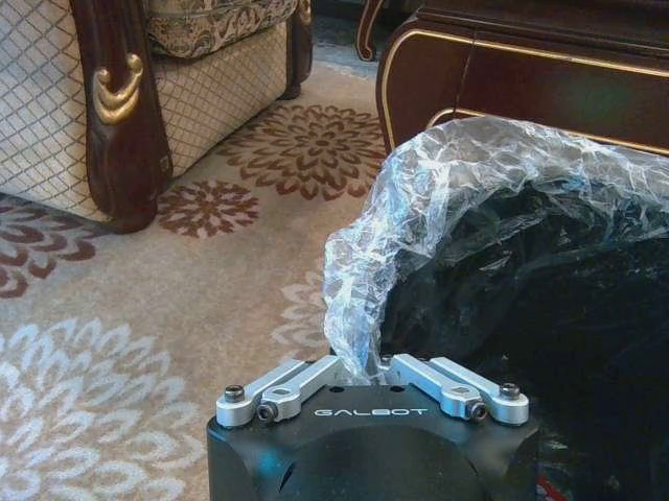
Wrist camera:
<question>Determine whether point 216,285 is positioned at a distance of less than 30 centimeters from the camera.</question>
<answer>No.</answer>
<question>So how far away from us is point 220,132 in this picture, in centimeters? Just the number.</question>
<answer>103.7</answer>
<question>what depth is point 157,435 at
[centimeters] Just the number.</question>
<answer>52.6</answer>
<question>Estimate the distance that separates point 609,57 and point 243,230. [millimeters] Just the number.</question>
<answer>674</answer>
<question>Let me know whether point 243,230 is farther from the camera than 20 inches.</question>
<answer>Yes.</answer>
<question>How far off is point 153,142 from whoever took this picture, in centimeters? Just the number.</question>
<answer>78.4</answer>
